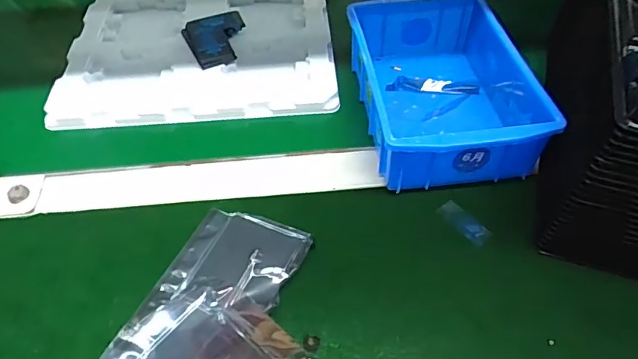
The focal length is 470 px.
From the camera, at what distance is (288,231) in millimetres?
359

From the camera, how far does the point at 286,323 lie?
315mm

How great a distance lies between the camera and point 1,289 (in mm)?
339

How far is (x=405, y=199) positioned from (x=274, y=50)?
23.5 centimetres

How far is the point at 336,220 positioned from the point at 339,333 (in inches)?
3.58

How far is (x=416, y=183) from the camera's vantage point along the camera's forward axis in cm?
37.1

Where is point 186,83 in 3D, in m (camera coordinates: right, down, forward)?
(-0.133, -0.097, 0.471)

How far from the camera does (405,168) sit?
0.359 m

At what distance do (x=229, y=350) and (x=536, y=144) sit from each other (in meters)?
0.264

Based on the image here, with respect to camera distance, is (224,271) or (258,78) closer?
(224,271)

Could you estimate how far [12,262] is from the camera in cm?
35.4

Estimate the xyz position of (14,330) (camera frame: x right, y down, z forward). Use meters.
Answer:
(-0.208, 0.103, 0.319)

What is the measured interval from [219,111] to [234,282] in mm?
181

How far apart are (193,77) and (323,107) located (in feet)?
0.452

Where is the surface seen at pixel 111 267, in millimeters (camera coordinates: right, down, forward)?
(-154, 65, 346)

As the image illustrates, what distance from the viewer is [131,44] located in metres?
0.524

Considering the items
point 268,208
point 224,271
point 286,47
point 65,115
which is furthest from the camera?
point 286,47

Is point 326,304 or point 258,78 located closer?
point 326,304

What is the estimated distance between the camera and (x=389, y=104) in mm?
446

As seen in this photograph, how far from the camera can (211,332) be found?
0.307m

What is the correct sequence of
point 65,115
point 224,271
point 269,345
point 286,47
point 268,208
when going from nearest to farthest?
1. point 269,345
2. point 224,271
3. point 268,208
4. point 65,115
5. point 286,47

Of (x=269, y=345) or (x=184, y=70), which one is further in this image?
(x=184, y=70)

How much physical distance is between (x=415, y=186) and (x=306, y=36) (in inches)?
9.19
